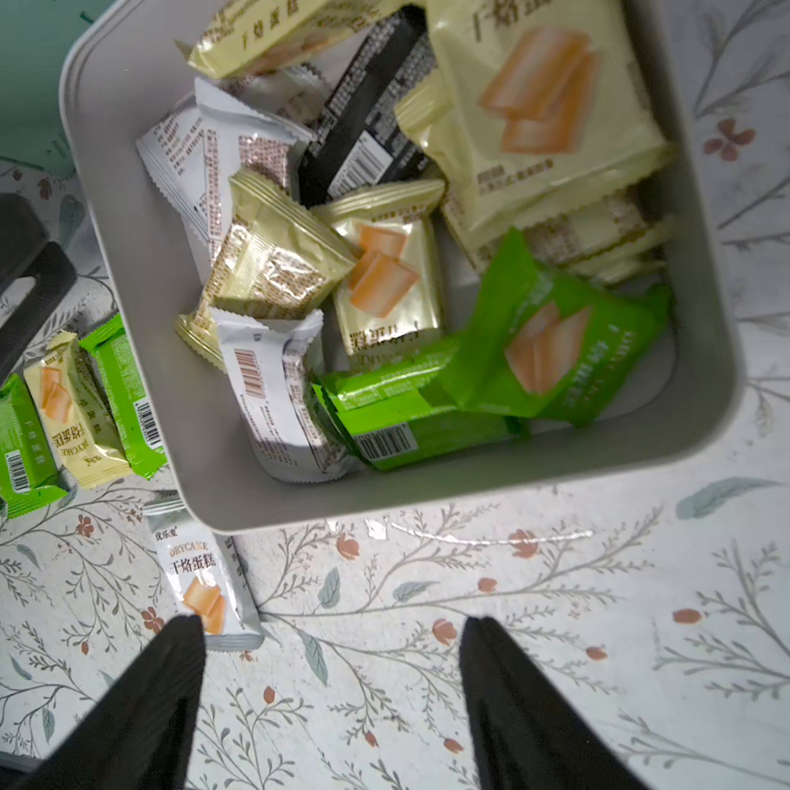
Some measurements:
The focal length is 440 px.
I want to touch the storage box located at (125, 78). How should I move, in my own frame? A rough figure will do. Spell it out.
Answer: left nine centimetres, up eleven centimetres and forward fifteen centimetres
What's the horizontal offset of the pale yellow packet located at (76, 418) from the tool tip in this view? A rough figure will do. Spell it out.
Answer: left fifteen centimetres
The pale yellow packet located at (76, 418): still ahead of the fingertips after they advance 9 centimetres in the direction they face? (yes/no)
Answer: yes
